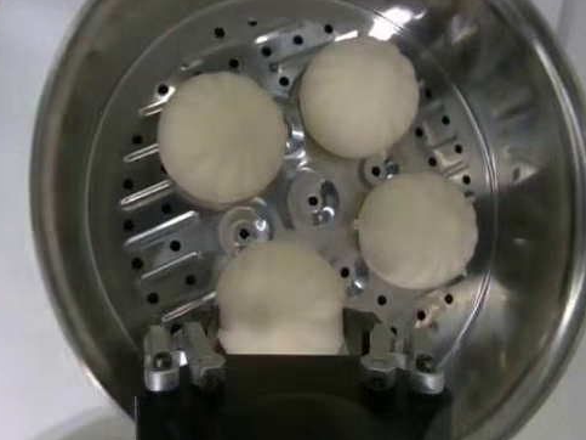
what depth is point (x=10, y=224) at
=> 13 in
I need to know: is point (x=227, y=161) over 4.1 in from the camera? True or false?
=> true
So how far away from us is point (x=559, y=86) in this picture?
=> 9 in
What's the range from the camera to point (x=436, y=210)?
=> 9 in
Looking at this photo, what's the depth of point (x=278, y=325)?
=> 9 in
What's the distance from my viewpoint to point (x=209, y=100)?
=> 8 in
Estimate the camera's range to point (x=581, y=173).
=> 9 in
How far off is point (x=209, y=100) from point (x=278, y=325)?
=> 5 in
